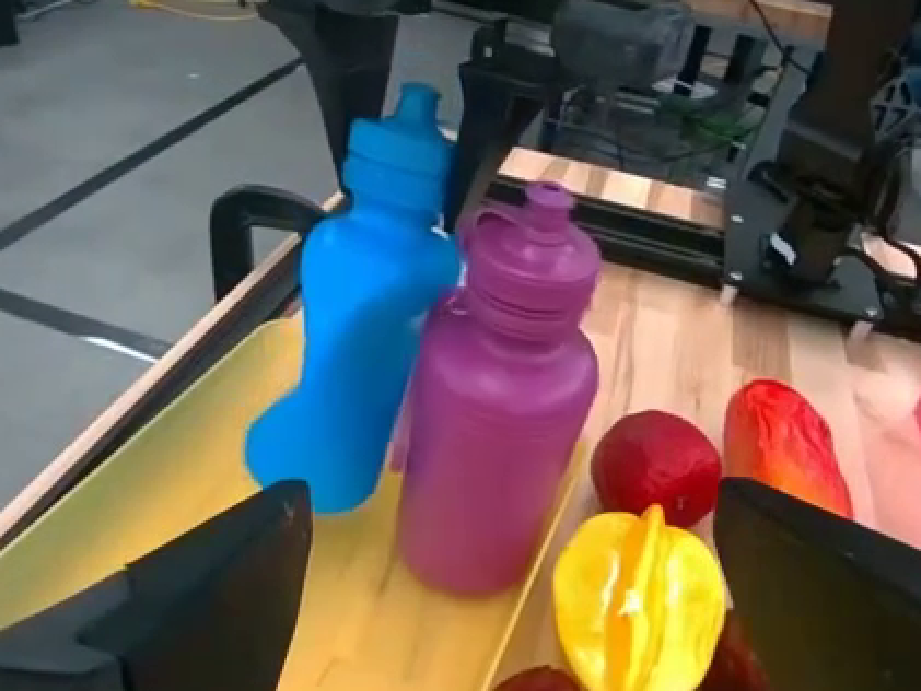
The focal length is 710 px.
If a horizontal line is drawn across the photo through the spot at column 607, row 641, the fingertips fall above it.
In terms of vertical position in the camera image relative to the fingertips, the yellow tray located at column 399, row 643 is further down.
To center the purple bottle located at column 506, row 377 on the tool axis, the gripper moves 0.3 inches to the right and 1.3 inches down.
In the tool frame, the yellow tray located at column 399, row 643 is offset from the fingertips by 1.5 inches to the left, 6.5 inches down and 6.6 inches forward.
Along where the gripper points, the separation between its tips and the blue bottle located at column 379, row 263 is 6.8 inches.
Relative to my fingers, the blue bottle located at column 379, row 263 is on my left.
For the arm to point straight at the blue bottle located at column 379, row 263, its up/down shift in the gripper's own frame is 0.3 inches up.
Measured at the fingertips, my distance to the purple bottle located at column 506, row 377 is 6.2 inches.
